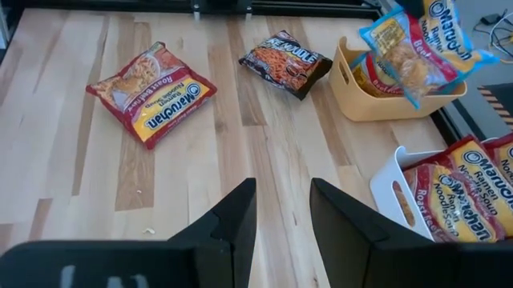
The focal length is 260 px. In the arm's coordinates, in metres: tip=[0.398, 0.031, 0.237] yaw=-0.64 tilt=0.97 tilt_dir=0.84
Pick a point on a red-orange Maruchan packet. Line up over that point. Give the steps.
Red-orange Maruchan packet: at (155, 91)
Spot straight below the gripper: (241, 276)
Error right in the image ≈ -0.139 m
Error up in the image ≈ 0.232 m
Image right, in the arm's axes = (cos(yaw), sin(yaw)) = (cos(-0.64), sin(-0.64)) = (0.802, -0.597)
Image up, in the arm's axes = (-sin(yaw), cos(yaw)) = (0.597, 0.802)
Move = error right × image right + error up × image up = -0.139 × (0.802, -0.597) + 0.232 × (0.597, 0.802) = (0.027, 0.269) m
New position = tip + move = (0.398, 0.031) + (0.027, 0.269) = (0.425, 0.300) m
Distance to move = √(0.027² + 0.269²) = 0.270 m
Lined up to begin with (within 0.02 m)? 0.270 ≥ 0.02, so no
